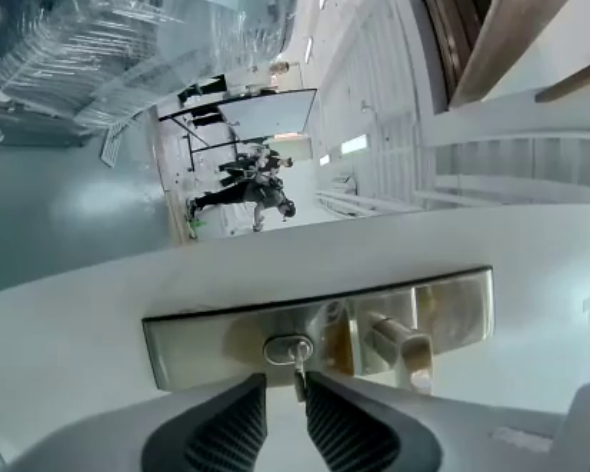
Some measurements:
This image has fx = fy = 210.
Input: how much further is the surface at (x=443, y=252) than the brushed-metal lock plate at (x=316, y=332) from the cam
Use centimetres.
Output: Roughly 2.4 centimeters farther from the camera.
